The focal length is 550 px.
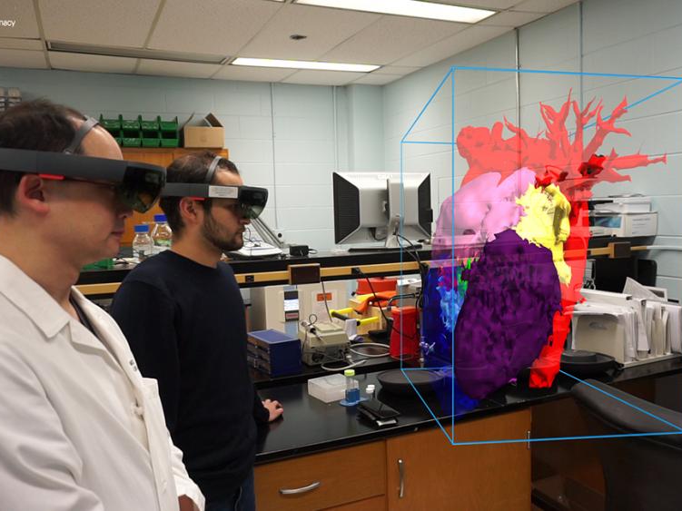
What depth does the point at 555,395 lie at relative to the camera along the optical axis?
1.62m

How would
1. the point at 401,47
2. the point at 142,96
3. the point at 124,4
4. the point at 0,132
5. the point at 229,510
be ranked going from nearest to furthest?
the point at 0,132, the point at 229,510, the point at 124,4, the point at 401,47, the point at 142,96

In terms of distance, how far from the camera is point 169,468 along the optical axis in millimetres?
953

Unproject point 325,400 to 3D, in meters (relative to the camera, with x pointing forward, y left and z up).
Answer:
(2.02, 0.05, -0.53)

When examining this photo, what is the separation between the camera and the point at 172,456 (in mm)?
1119

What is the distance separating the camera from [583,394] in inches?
61.1

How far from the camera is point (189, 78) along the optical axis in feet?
17.8

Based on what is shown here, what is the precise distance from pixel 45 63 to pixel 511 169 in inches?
190

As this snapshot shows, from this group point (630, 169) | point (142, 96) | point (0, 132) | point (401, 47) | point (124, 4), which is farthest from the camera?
point (142, 96)

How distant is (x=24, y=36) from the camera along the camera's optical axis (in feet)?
13.2

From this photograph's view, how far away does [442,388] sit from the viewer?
1.44 metres

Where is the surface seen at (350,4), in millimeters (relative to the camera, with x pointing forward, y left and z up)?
(3522, -67, 1596)

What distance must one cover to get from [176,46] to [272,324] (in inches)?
89.7

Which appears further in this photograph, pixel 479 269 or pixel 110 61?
pixel 110 61

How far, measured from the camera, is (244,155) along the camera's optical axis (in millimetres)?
5655

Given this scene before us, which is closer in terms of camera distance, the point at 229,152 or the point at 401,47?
the point at 401,47

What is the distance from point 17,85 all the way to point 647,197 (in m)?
5.31

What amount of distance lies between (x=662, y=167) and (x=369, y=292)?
1943 mm

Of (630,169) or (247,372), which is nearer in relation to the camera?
(630,169)

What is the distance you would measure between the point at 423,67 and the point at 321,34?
1400mm

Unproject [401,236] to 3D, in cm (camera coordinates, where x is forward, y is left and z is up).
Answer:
(245, -27, 8)

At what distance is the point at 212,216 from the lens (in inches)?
61.7

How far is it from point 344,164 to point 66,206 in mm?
5348
